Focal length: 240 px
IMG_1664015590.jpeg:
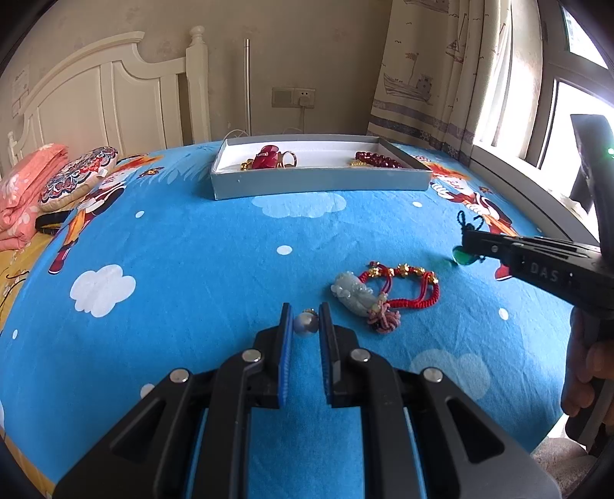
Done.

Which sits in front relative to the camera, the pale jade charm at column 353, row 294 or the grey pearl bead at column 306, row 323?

the grey pearl bead

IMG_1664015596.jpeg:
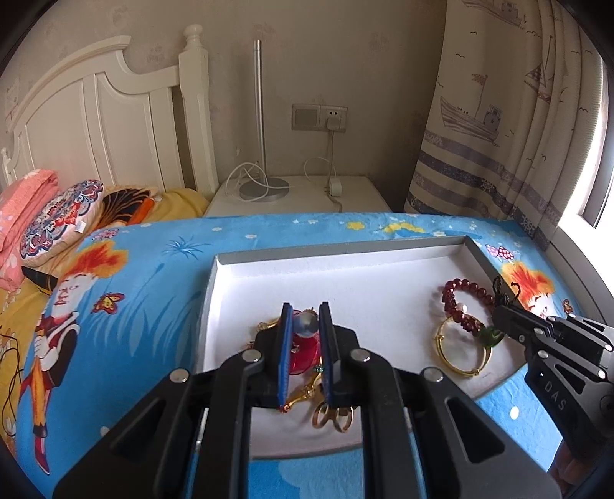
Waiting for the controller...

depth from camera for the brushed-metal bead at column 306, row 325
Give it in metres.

0.111 meters

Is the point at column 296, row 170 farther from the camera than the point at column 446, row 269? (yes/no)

yes

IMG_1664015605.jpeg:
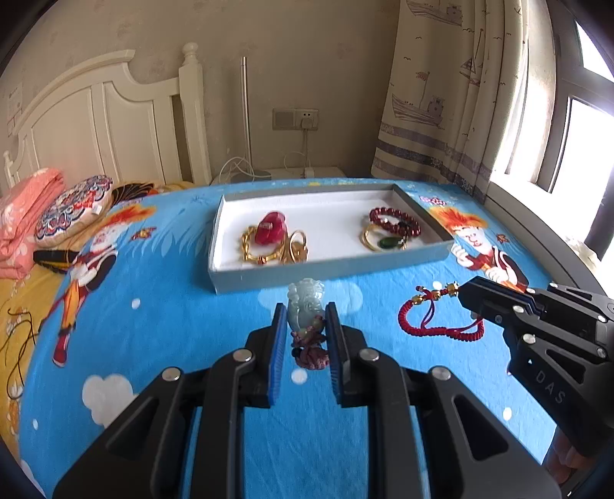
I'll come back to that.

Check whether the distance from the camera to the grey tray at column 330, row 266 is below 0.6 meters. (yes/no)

yes

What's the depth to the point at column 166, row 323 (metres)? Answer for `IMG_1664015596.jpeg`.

0.180 meters

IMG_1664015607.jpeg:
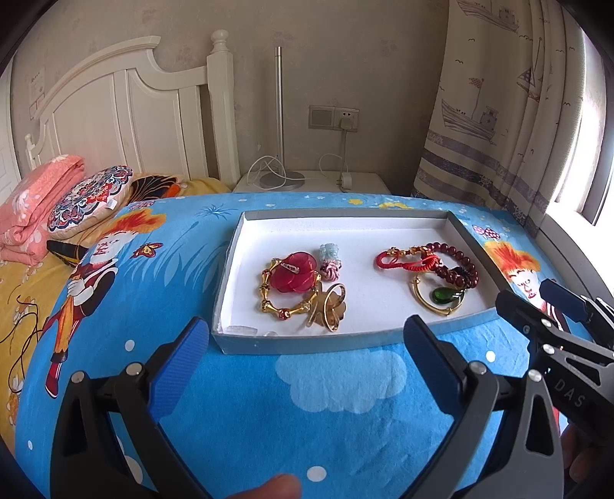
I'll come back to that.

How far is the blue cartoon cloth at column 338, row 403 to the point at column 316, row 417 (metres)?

0.019 meters

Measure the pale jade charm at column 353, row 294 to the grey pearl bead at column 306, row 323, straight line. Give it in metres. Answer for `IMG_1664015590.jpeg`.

0.048 meters

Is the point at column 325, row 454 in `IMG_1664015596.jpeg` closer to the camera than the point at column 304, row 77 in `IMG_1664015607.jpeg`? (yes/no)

yes

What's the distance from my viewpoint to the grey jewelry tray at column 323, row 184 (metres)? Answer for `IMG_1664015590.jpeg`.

0.268 meters

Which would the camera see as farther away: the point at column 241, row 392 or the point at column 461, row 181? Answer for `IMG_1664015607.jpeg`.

the point at column 461, row 181

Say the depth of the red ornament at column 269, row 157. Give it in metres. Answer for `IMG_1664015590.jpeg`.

0.296 meters

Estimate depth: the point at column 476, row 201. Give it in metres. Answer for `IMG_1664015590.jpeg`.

0.303 meters

